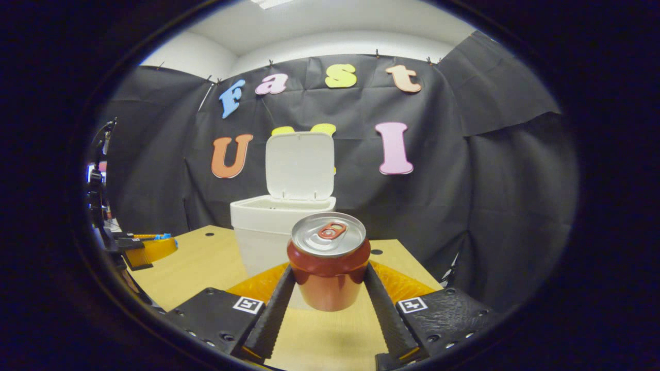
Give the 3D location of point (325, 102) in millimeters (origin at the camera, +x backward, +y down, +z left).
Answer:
(-814, -563, 39)

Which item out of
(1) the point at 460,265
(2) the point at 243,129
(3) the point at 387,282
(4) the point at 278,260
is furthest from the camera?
(2) the point at 243,129

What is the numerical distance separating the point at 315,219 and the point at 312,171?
1.057 feet

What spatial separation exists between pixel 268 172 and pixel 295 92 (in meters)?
0.741

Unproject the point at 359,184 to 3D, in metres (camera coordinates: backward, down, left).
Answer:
(-0.778, -0.031, -0.129)

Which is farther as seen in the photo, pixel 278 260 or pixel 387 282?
pixel 278 260

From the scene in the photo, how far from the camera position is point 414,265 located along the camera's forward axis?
0.503m

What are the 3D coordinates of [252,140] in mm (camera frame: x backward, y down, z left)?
(-854, -335, 472)

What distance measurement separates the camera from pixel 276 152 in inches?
16.98

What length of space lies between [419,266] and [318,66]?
1371 mm

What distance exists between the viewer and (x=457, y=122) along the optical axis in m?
0.642

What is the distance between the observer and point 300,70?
2.708 feet

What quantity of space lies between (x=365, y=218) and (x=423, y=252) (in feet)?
1.308

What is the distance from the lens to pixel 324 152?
0.425m

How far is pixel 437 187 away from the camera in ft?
2.326

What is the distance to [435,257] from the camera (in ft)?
2.366

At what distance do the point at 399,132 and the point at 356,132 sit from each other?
0.218 metres

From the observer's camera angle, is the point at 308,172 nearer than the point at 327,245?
No

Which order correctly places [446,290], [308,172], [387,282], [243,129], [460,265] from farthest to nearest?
[243,129]
[460,265]
[308,172]
[387,282]
[446,290]

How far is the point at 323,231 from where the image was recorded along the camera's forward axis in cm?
11.7

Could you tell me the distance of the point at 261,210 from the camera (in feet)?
0.846

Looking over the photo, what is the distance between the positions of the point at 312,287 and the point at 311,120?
886 mm

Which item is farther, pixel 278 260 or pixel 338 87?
pixel 338 87
